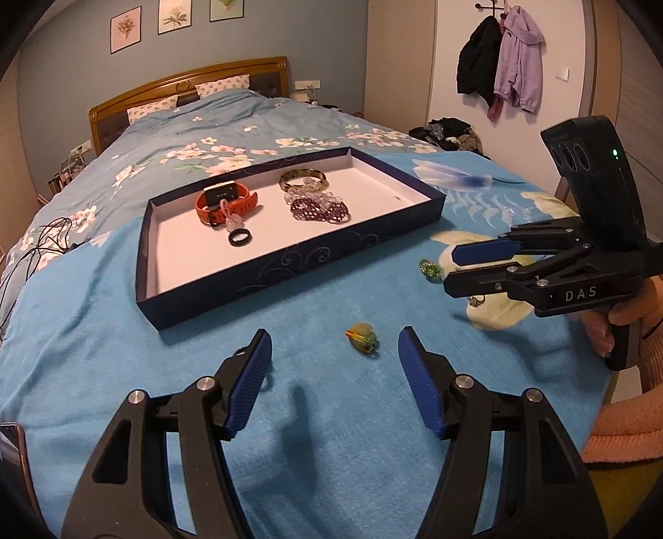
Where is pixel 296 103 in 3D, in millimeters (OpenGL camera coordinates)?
(-257, 1105, -1456)

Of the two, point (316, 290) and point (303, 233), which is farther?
point (303, 233)

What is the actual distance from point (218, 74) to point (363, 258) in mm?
2191

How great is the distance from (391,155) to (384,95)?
7.159ft

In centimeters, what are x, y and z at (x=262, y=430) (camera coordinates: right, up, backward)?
(-3.8, -8.6, -11.2)

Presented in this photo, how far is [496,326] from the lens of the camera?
0.532ft

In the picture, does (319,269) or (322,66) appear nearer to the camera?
(319,269)

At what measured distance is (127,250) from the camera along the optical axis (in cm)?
21.5

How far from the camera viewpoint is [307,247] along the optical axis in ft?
0.607

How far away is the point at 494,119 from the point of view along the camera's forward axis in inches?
47.47

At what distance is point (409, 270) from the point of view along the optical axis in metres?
0.206

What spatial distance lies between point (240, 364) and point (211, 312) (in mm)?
99

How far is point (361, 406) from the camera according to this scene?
4.93 inches

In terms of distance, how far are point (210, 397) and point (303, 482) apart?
0.073m

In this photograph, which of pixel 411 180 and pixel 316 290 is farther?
pixel 411 180

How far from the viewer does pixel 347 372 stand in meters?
0.141

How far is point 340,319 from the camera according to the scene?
170 millimetres
